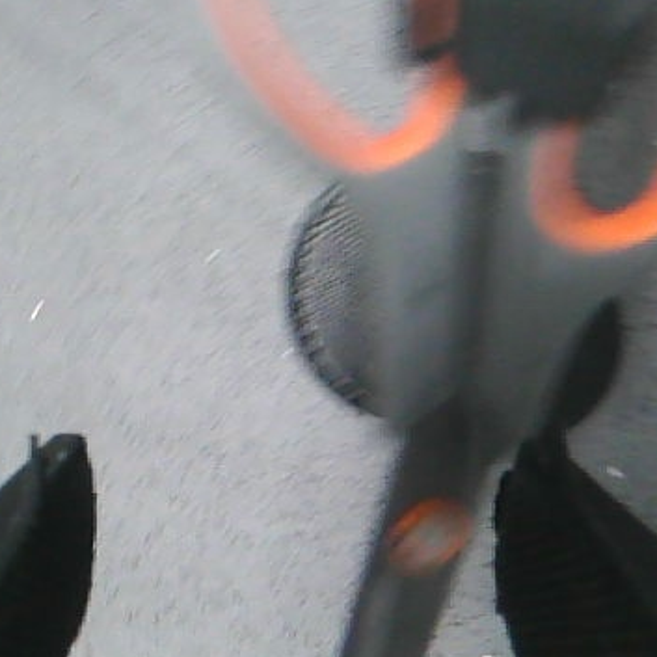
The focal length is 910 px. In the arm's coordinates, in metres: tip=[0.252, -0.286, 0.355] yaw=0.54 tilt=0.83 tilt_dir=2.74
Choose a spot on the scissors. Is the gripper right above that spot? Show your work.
Scissors: pixel (496, 261)
Going straight down, the gripper lands at: (414, 508)
Gap right in the picture: about 0.021 m
Gap up in the picture: about 0.034 m
Picture right, in the arm's axes = (cos(yaw), sin(yaw)) = (cos(0.54), sin(0.54)) = (0.858, 0.514)
Picture up, in the arm's axes = (-sin(yaw), cos(yaw)) = (-0.514, 0.858)
Move = gap right * picture right + gap up * picture up = 0.021 * (0.858, 0.514) + 0.034 * (-0.514, 0.858) = (0.001, 0.040) m
Goal = tip + move = (0.252, -0.286) + (0.001, 0.040) = (0.253, -0.246) m
Distance to move = sqrt(0.001^2 + 0.040^2) = 0.040 m
Lined up (within 0.02 m)? 0.040 >= 0.02, so no
